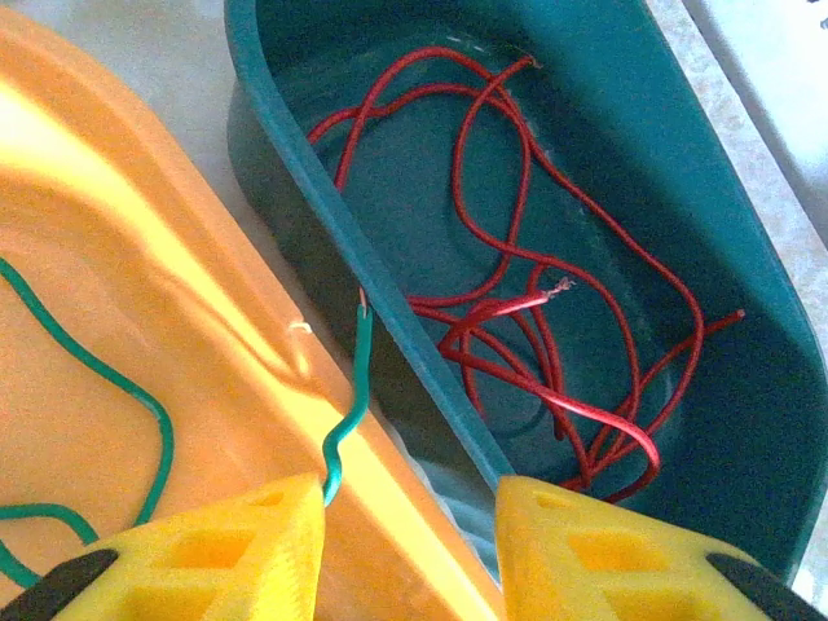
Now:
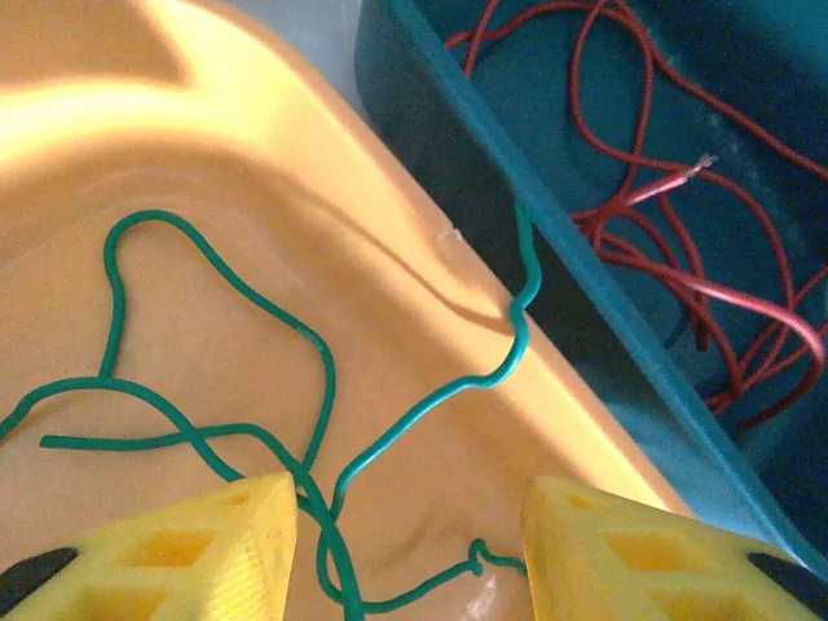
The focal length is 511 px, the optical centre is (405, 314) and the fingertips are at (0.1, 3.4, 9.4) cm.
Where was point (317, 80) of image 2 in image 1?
[178, 156]
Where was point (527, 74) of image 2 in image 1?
[411, 155]
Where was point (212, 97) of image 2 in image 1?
[58, 145]
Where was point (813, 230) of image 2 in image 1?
[660, 319]
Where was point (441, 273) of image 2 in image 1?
[287, 363]
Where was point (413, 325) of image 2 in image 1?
[257, 404]
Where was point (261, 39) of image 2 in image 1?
[119, 104]
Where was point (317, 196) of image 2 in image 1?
[164, 265]
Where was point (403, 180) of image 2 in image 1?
[256, 270]
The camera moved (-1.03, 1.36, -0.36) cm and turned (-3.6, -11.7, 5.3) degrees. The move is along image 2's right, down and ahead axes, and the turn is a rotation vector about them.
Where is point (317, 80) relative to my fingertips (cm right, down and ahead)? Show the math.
In image 1: (178, 156)
Lens distortion: small
With the camera's turn undone = (178, 156) rotated by (3.6, 11.7, -5.3) degrees = (277, 148)
Disparity in y = 148 - 80 = 68 px
Pixels from centre = 148 - 314 = -166 px
Depth = (focal length * move down - pixels from centre * move ahead) / disparity = (511 * 1.36 - (-166) * (-0.36)) / 68 = (694.96 - 59.76) / 68 = 635.2 / 68 = 9.3 cm
Right of the camera = (x - centre x) * depth / focal length = (317 - 405) * 9.3 / 511 = -1.6 cm
Down from the camera = (y - centre y) * depth / focal length = (80 - 314) * 9.3 / 511 = -4.3 cm
From the fingertips = (right, down, depth) - fingertips = (-1.6, -4.3, 9.3) - (0.1, 3.4, 9.4) = (-1.7, -7.7, -0.1) cm
Would the fingertips close on that exact spot? no
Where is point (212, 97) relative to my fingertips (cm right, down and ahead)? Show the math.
In image 1: (58, 145)
Lens distortion: small
With the camera's turn undone = (58, 145) rotated by (3.6, 11.7, -5.3) degrees = (175, 155)
Disparity in y = 155 - 97 = 58 px
Pixels from centre = 155 - 314 = -159 px
Depth = (focal length * move down - pixels from centre * move ahead) / disparity = (511 * 1.36 - (-159) * (-0.36)) / 58 = (694.96 - 57.24) / 58 = 637.72 / 58 = 11.0 cm
Right of the camera = (x - centre x) * depth / focal length = (212 - 405) * 11.0 / 511 = -4.2 cm
Down from the camera = (y - centre y) * depth / focal length = (97 - 314) * 11.0 / 511 = -4.7 cm
From the fingertips = (right, down, depth) - fingertips = (-4.2, -4.7, 11.0) - (0.1, 3.4, 9.4) = (-4.3, -8.1, 1.6) cm
Would the fingertips close on that exact spot? no
